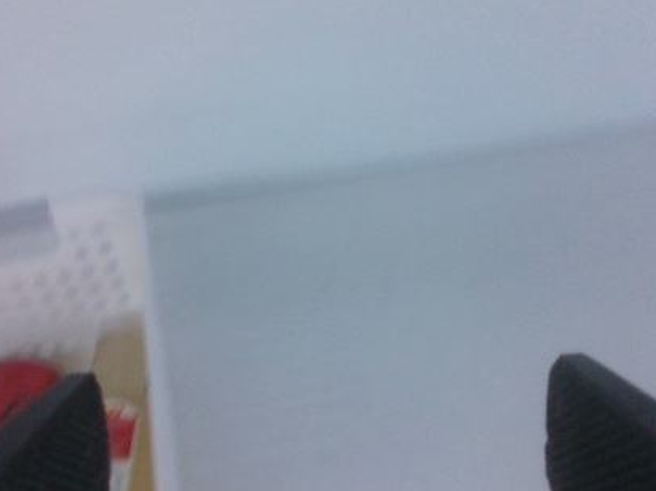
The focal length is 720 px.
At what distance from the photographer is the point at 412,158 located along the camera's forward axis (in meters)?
0.641

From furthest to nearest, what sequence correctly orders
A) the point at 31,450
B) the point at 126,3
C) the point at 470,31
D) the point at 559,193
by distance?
1. the point at 559,193
2. the point at 470,31
3. the point at 126,3
4. the point at 31,450

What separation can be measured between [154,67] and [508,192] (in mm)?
303

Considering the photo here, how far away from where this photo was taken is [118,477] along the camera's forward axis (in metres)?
0.450

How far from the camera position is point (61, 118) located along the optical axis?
55.8 centimetres

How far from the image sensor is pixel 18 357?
0.508 metres

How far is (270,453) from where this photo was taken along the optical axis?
1.539ft

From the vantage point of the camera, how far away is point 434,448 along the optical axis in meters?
0.464

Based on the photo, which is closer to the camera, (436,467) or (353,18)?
(436,467)

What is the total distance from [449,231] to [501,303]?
7.9 cm

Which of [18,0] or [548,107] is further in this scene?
[548,107]

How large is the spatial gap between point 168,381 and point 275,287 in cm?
10.8

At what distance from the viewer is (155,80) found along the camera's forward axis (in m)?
0.545

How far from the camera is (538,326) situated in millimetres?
519

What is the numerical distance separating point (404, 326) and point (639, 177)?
9.70 inches

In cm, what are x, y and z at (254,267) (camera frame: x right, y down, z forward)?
(-5.9, 1.7, 57.5)

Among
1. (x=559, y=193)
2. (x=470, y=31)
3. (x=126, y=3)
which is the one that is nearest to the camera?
(x=126, y=3)

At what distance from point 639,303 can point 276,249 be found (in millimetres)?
275

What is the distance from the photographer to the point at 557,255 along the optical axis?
0.560 meters

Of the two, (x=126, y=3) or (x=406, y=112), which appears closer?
(x=126, y=3)

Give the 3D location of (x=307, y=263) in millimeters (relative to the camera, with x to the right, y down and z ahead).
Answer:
(-17, 15, 573)

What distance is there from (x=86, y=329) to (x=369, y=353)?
20.3 centimetres

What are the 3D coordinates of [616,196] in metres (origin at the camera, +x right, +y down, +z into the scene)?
(0.236, -0.040, 0.594)
